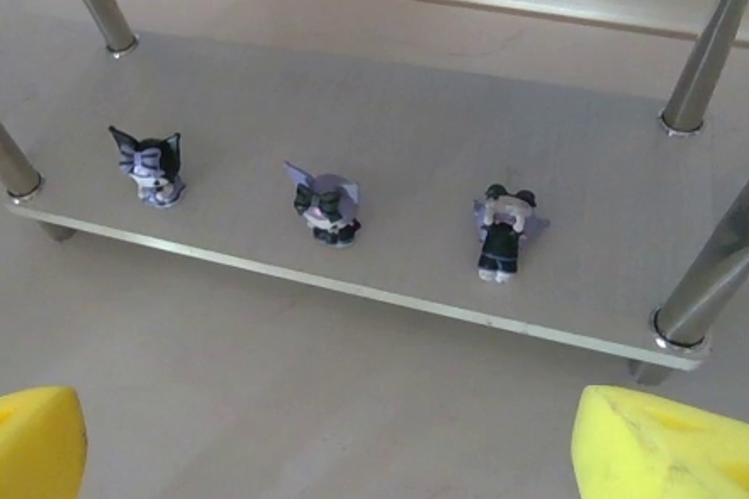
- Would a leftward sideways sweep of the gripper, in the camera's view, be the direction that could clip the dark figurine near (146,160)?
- yes
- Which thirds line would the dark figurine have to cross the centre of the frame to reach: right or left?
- right
